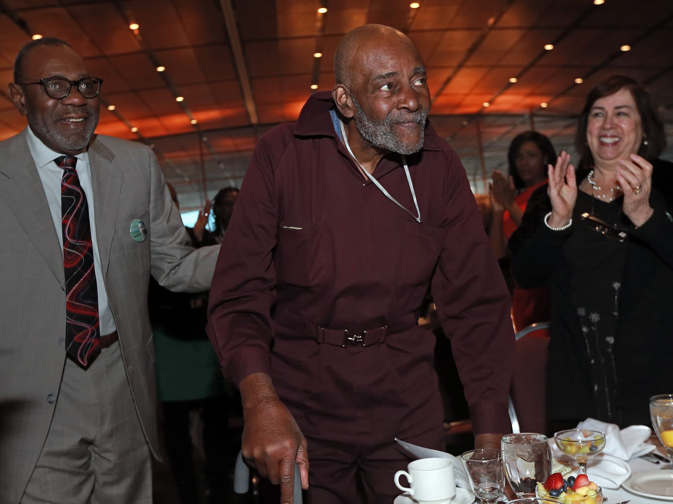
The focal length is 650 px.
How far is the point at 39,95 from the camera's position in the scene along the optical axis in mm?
2029

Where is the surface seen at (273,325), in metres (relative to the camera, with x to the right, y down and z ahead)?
(-0.17, 0.19, 1.70)

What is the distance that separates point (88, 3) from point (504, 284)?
617 cm

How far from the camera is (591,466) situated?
1.26 metres

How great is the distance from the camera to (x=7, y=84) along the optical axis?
7.66 m

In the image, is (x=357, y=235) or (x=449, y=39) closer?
(x=357, y=235)

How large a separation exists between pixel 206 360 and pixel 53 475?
1.55 meters

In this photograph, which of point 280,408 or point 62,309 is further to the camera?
point 62,309

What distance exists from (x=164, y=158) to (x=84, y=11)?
441 cm

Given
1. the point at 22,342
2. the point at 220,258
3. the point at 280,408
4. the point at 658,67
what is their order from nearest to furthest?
the point at 280,408 → the point at 220,258 → the point at 22,342 → the point at 658,67

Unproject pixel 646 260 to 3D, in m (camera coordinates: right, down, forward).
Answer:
(0.98, 0.03, 2.05)

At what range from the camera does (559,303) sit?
218 centimetres

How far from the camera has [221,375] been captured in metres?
3.58

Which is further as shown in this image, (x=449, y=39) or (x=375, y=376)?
(x=449, y=39)

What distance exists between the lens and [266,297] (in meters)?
1.56

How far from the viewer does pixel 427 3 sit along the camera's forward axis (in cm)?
745

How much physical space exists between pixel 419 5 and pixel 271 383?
22.9 feet

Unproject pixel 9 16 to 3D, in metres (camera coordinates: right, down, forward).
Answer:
(-3.28, -2.37, 6.48)

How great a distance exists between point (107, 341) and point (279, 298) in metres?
0.66

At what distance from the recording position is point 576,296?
213cm

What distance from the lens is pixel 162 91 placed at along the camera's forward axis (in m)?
8.98

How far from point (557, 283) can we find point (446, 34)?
677 centimetres

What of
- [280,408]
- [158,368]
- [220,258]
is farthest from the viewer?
[158,368]
